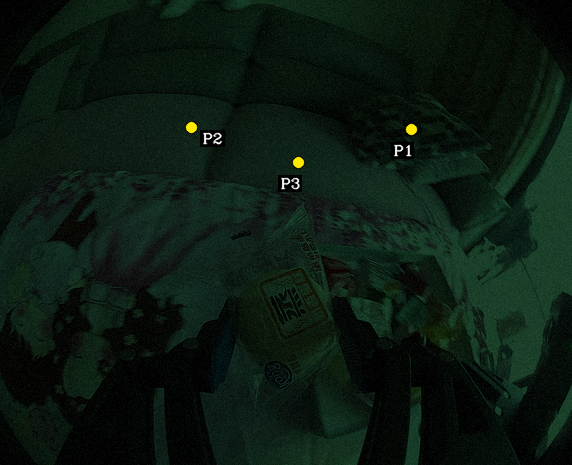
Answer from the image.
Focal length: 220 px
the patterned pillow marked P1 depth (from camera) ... 0.469 m
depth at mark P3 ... 0.458 m
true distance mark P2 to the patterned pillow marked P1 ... 0.595 m
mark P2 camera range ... 0.479 m
